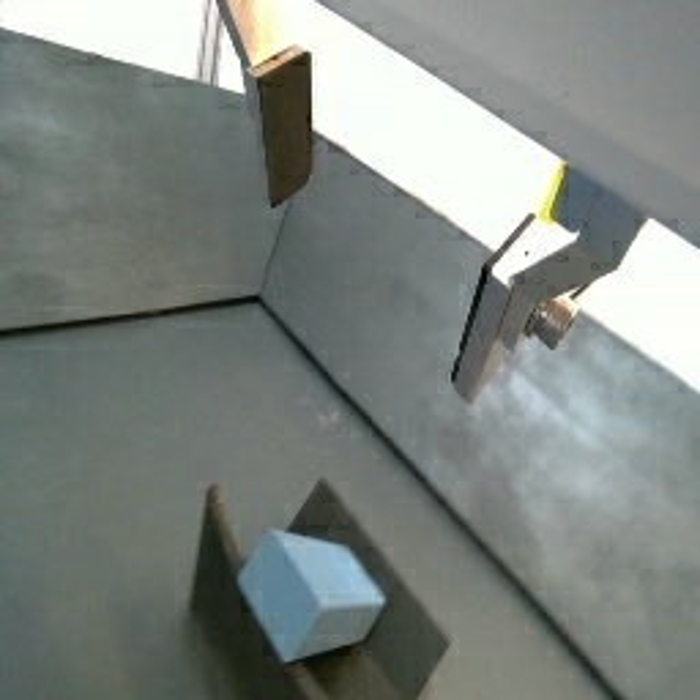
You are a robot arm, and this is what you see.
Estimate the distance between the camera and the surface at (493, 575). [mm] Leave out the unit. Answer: 364
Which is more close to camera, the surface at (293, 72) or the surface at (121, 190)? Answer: surface at (293, 72)
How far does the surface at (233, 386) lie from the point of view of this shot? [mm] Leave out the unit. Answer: 425
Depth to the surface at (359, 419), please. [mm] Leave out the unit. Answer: 456
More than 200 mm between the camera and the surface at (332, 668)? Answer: yes
